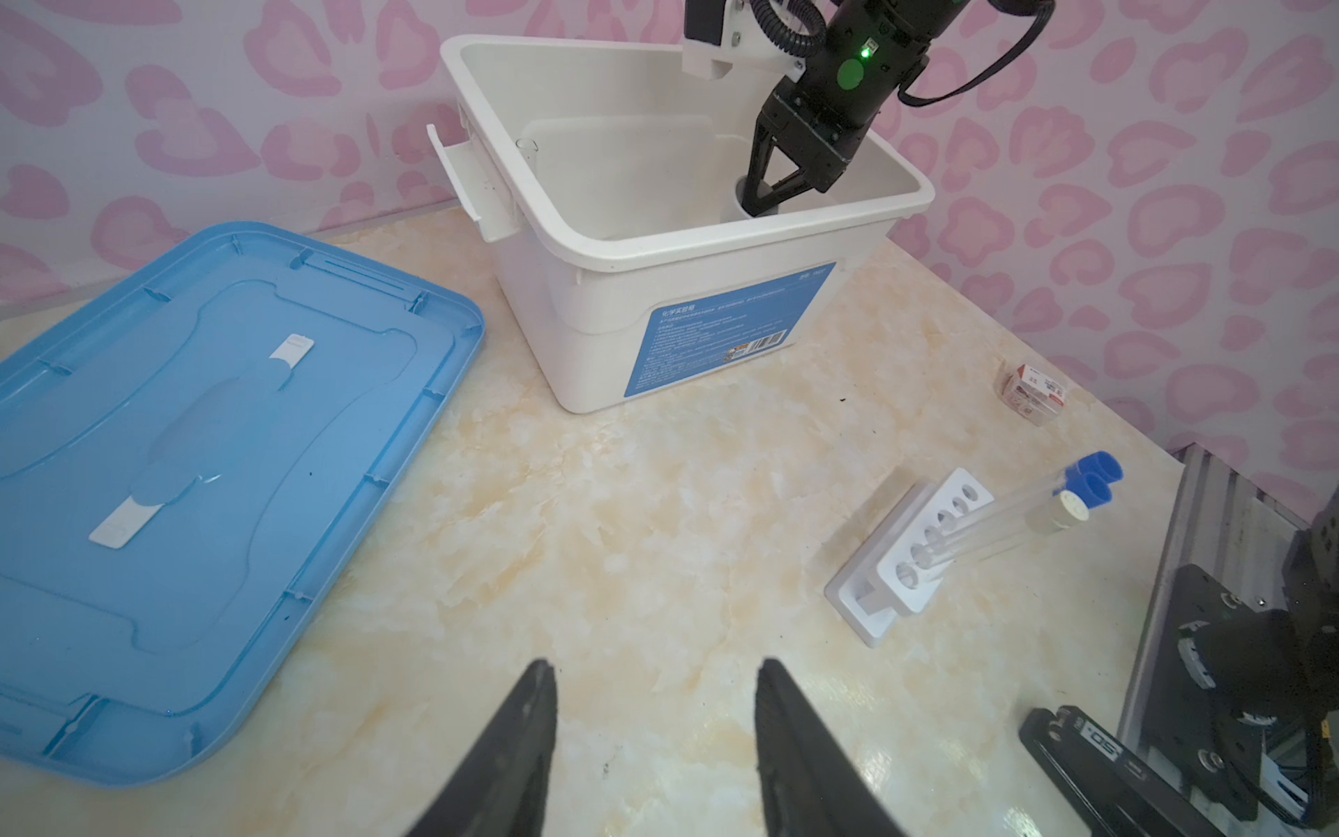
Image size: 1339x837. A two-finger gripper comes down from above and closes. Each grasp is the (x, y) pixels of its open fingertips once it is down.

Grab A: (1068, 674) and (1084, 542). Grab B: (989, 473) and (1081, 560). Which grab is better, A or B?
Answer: B

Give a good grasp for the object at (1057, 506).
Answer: [[990, 452], [1103, 543]]

